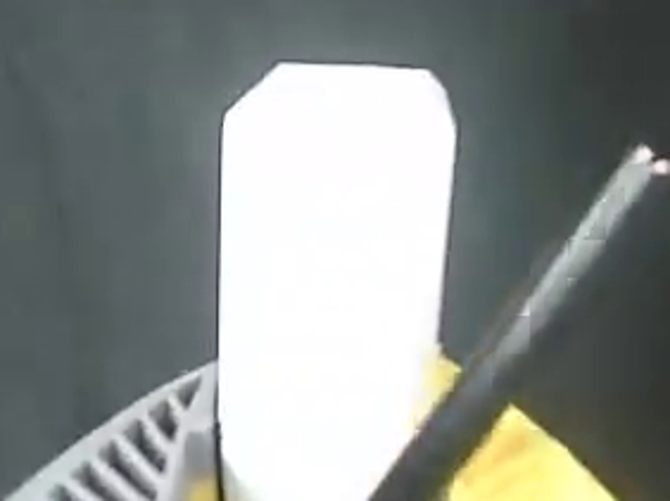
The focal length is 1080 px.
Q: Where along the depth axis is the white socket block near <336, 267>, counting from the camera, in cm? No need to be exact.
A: 11 centimeters
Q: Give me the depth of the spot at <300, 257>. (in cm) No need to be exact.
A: 11 centimeters
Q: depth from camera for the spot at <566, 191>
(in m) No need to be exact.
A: 0.21 meters
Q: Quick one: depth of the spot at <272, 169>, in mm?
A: 108 millimeters
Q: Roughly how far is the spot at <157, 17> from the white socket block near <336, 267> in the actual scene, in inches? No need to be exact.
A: 5 inches
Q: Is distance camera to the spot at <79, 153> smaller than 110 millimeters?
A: no
